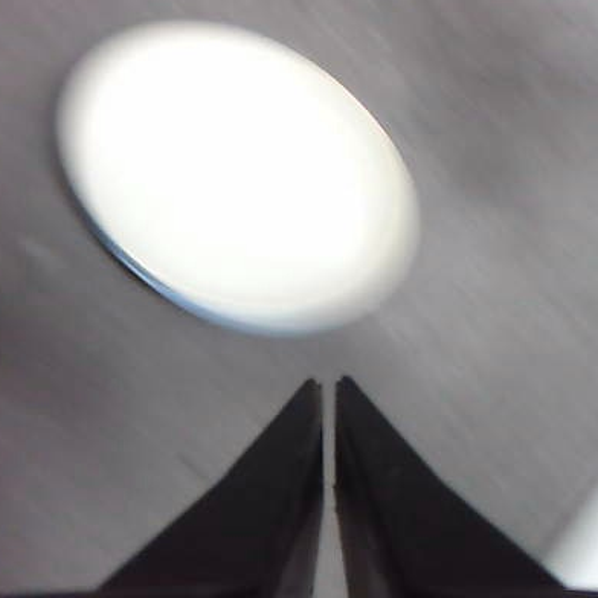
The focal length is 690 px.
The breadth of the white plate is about 25.0 cm.
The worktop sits 56.2 cm from the camera.
